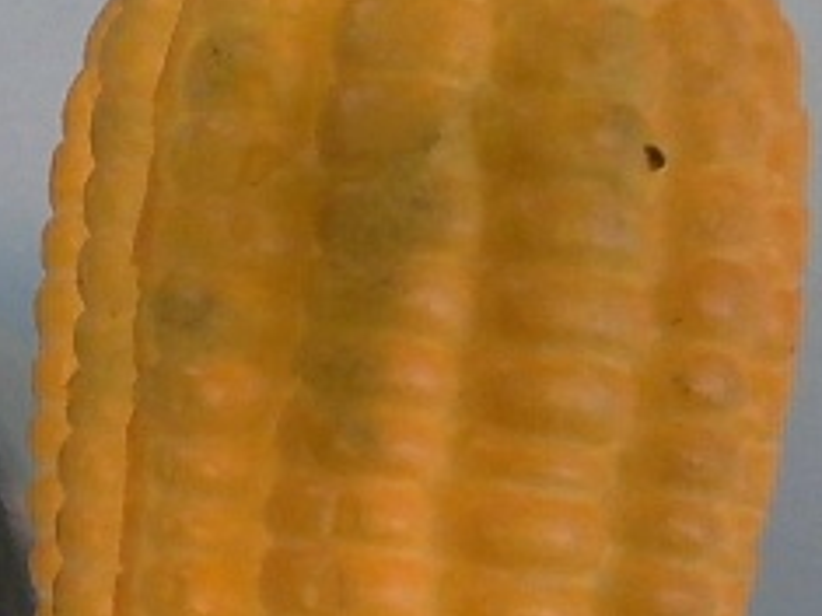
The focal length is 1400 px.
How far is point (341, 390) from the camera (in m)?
0.070
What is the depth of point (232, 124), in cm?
7.2
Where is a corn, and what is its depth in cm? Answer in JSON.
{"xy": [431, 225], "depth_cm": 6.9}
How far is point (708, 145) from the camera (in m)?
0.071
